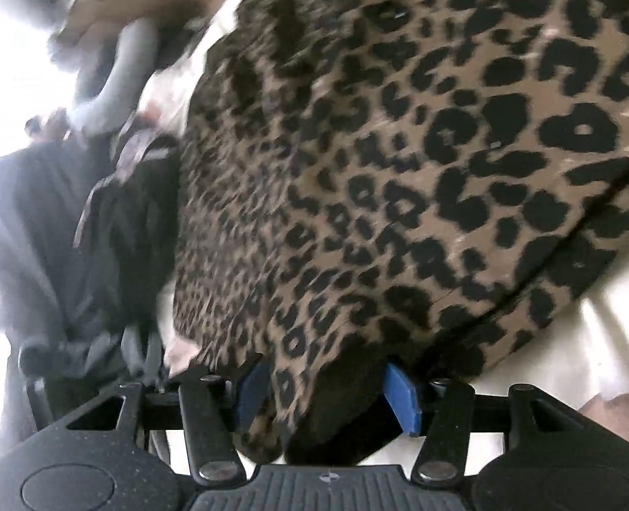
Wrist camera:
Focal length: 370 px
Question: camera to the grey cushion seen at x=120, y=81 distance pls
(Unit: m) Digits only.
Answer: 0.590

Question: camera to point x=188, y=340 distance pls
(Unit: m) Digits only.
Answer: 0.454

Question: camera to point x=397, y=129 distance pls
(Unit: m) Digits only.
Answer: 0.171

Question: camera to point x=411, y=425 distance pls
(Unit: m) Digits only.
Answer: 0.086

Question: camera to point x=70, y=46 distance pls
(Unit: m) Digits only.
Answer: 0.634

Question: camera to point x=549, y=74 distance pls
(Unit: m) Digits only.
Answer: 0.109

